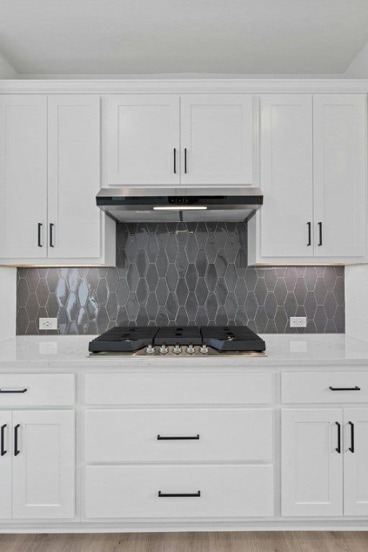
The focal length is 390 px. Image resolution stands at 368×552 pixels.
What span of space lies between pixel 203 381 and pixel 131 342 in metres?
0.42

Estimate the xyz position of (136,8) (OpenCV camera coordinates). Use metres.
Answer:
(-0.25, -1.44, 2.07)

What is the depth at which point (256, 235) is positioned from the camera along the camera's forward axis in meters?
2.29

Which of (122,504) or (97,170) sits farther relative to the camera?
(97,170)

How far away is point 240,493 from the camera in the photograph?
1.93 m

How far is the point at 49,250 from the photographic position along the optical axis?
228 cm

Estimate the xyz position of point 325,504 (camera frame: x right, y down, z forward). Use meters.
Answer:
(0.71, 1.15, 1.93)

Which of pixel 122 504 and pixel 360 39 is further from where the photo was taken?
pixel 360 39

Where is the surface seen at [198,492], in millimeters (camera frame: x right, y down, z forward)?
(73, 1076, 1914)

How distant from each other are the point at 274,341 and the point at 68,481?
1411mm

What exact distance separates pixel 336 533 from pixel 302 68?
2859 millimetres

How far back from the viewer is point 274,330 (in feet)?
8.68

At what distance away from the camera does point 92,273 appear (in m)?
2.65

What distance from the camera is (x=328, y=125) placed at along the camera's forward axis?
7.50 ft

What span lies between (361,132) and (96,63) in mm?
1767

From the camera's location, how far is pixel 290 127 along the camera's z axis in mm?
2285

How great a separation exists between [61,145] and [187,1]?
1030mm

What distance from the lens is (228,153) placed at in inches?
89.7

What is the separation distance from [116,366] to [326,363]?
1054mm

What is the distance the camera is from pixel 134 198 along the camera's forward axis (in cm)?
207

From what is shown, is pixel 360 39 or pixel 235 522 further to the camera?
pixel 360 39
